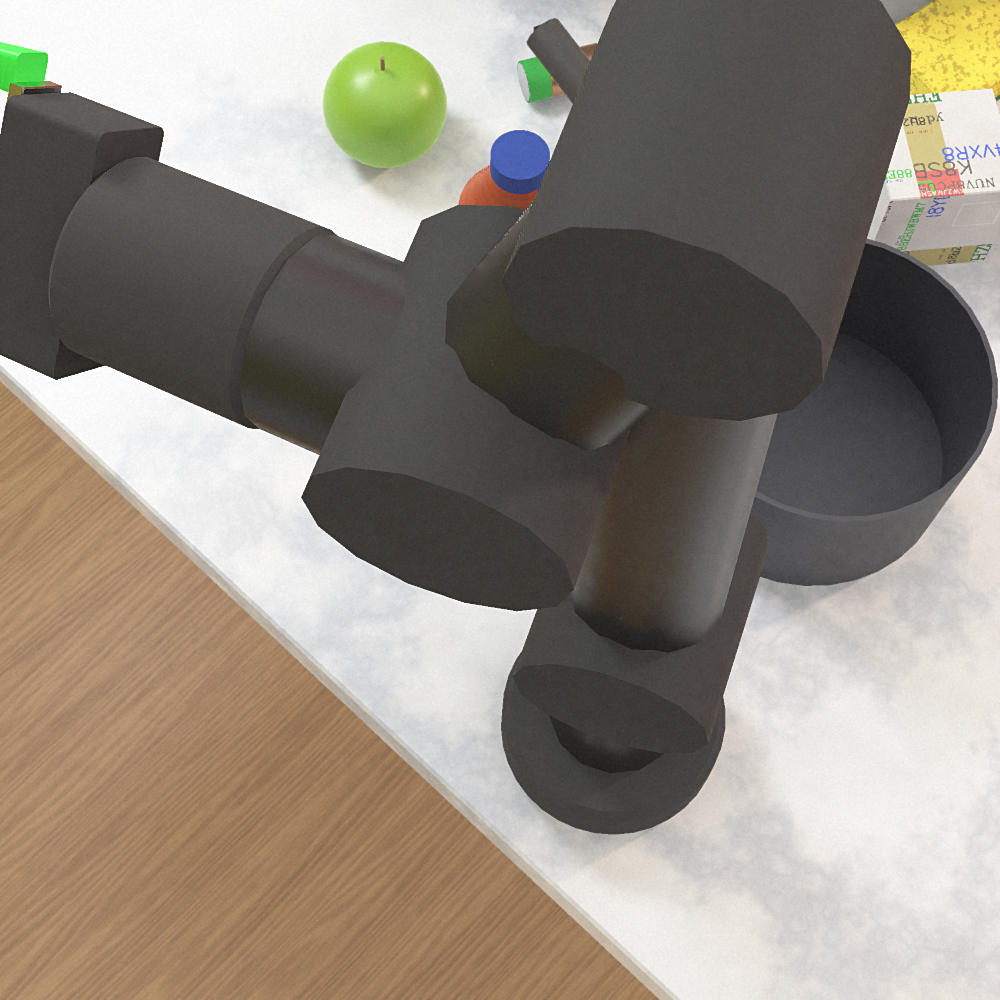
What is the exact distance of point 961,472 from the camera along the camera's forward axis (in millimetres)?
888

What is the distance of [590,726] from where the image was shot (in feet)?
2.54

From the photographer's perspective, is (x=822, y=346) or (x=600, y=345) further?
(x=600, y=345)

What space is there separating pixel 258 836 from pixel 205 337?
120.7 cm

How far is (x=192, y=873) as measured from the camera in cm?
166.4

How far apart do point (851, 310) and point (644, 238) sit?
23.75 inches

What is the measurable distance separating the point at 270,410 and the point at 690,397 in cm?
13.9

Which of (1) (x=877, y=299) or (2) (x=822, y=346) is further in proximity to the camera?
(1) (x=877, y=299)

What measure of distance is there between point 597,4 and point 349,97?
20.3 cm

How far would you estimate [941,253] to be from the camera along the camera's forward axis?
1036mm

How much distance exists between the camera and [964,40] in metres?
1.08

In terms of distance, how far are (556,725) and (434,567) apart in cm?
34.7

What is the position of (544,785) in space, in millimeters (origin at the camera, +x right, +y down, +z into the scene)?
(22, 143, 879)

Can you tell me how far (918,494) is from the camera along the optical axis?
0.98 metres

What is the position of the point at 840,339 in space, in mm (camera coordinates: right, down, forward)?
(198, -94, 1022)

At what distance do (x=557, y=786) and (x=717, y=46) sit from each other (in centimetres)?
50.7

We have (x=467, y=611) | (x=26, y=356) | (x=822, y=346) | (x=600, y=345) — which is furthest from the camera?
(x=467, y=611)

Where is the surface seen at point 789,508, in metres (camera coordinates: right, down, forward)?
(0.145, 0.004, 0.877)

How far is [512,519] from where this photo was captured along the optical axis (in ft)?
1.62

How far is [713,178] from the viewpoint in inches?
16.76

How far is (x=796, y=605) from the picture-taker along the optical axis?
0.96 meters

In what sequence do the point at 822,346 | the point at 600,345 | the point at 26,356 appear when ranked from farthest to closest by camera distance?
the point at 26,356, the point at 600,345, the point at 822,346
